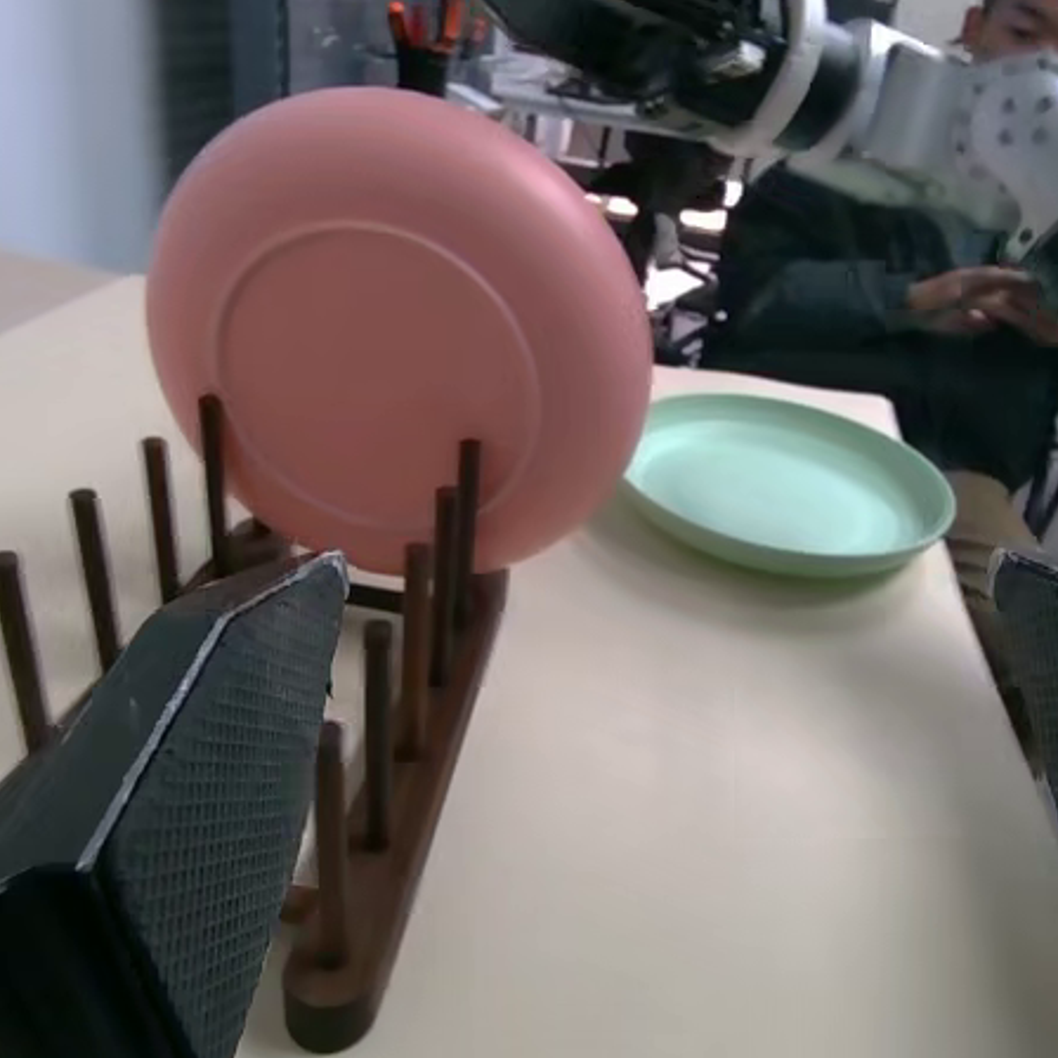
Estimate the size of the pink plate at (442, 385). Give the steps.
Real size ~ 17.6 cm
Edges: (234, 125), (561, 534)
Apparent size = sqrt((561 - 234)**2 + (534 - 125)**2) = 524 px
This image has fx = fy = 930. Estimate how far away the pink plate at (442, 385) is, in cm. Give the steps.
Depth = focal length * real size / apparent size = 930 * 17.6 / 524 = 31.2 cm
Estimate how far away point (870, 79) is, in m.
0.376
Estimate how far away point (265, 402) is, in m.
0.321
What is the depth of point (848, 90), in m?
0.375
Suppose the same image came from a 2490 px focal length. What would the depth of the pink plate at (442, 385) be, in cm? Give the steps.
Depth = focal length * real size / apparent size = 2490 * 17.6 / 524 = 83.6 cm
